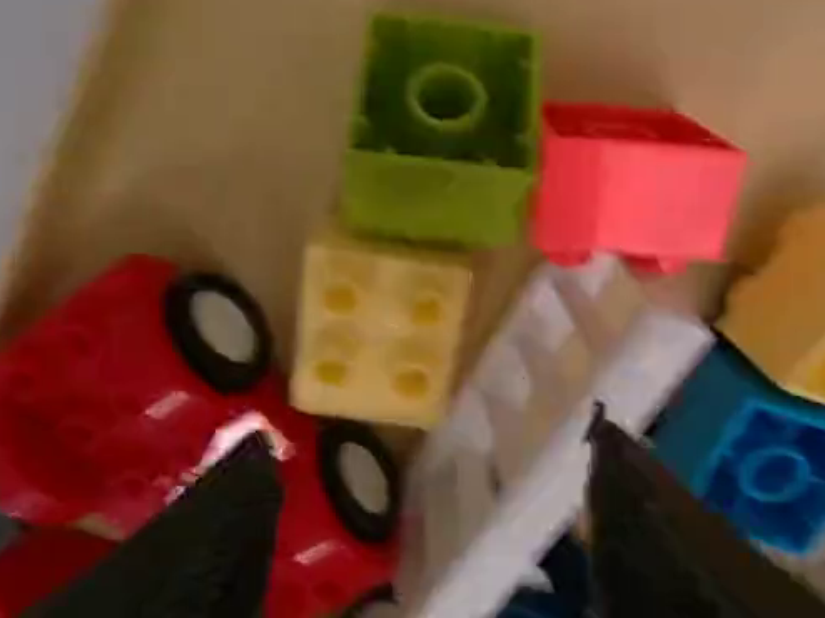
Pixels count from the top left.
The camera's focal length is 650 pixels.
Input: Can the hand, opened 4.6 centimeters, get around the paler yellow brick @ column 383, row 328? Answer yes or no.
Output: yes
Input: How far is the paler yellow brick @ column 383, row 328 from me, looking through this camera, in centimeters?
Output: 13 centimeters
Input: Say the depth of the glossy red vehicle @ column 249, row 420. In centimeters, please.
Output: 13 centimeters
